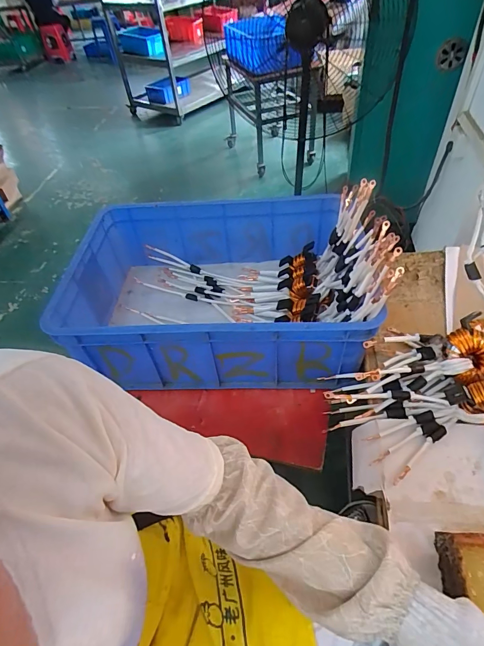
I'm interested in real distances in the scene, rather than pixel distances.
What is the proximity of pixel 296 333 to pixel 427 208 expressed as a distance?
52.64 inches

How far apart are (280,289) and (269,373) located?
217 mm

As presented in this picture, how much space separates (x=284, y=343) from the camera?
0.633m

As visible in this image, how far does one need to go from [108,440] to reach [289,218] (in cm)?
75.4

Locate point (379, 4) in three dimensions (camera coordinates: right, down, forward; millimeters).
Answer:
(571, -1321, 1509)

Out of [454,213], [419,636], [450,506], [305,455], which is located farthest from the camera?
[454,213]

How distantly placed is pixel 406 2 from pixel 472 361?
1637 millimetres

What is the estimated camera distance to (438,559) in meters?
0.468

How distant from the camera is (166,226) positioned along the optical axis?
0.919m

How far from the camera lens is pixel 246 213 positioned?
2.894ft

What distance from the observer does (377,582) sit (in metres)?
0.313

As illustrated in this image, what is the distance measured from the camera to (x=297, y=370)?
71.0 cm

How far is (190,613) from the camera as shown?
1.340 feet

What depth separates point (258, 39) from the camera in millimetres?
1836

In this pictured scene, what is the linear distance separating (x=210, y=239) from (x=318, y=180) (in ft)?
5.246

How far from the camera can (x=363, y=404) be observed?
637 mm

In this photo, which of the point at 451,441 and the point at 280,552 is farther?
the point at 451,441

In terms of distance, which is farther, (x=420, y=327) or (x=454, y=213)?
(x=454, y=213)

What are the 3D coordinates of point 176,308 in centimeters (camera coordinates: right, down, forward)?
(-16.3, -3.6, 91.2)

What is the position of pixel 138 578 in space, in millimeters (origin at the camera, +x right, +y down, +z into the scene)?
(-81, 199, 283)

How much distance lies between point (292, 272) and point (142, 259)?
16.53 inches

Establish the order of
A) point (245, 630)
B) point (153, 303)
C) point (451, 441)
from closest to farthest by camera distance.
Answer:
point (245, 630), point (451, 441), point (153, 303)

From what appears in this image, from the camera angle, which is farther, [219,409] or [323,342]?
[219,409]
